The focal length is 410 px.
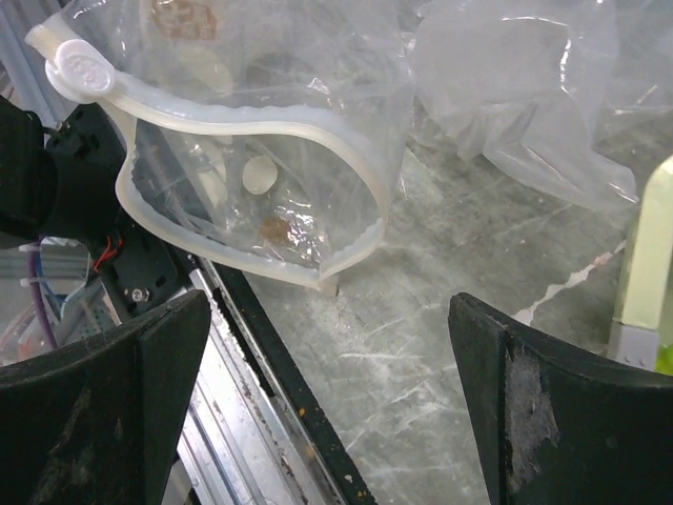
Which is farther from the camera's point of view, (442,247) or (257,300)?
(257,300)

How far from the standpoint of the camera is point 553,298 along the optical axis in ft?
0.732

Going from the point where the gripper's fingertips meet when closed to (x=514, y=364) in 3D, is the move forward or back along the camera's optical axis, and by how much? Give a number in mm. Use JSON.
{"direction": "back", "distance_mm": 59}

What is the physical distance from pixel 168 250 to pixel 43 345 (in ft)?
0.546

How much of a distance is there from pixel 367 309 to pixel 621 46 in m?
0.205

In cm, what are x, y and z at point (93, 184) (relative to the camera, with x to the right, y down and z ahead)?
(-18.6, -4.8, 30.3)

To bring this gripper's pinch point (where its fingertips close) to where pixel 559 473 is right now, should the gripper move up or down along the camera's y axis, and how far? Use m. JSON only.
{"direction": "down", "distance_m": 0.023}

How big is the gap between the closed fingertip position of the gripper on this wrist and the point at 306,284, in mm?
113

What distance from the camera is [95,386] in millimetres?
81

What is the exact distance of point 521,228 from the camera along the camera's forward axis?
0.232m

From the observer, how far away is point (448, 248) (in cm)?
24.6

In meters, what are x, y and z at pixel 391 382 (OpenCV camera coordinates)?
(0.029, 0.081, 0.251)

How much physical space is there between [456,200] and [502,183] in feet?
0.088

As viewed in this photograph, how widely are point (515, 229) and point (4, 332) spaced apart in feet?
1.486

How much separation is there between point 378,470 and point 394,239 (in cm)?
14.1

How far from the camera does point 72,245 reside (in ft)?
1.195

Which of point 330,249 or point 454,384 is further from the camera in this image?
point 330,249

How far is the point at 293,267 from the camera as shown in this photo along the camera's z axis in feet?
0.859

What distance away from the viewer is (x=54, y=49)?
0.367ft

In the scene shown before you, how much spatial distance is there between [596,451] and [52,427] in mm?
88

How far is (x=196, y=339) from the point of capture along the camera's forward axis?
5.32 inches

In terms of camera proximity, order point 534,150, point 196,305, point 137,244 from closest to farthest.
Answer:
1. point 196,305
2. point 534,150
3. point 137,244

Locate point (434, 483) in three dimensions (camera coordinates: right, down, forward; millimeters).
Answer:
(52, 135, 237)

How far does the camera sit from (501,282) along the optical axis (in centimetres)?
23.4

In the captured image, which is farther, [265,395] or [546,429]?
[265,395]

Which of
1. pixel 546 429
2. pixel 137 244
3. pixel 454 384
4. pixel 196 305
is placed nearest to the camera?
pixel 546 429

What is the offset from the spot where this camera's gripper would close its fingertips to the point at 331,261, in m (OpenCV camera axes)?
(-0.004, -0.010, 0.083)
